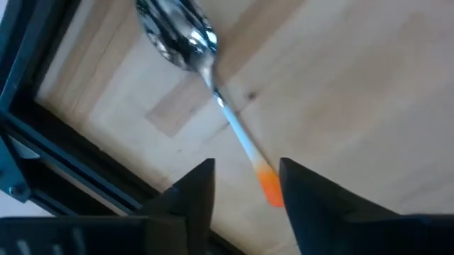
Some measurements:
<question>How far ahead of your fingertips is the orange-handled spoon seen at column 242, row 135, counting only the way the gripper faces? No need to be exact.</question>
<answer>0.05m</answer>
